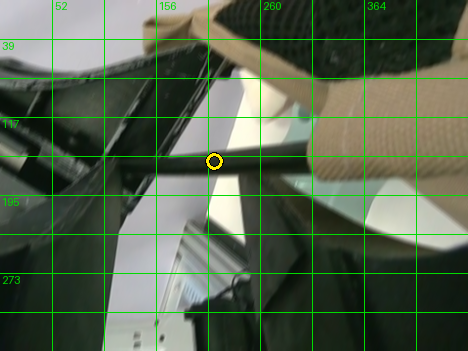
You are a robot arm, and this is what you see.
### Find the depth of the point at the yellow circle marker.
10.6 centimeters

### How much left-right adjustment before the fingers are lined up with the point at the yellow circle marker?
Right: 0.9 centimeters

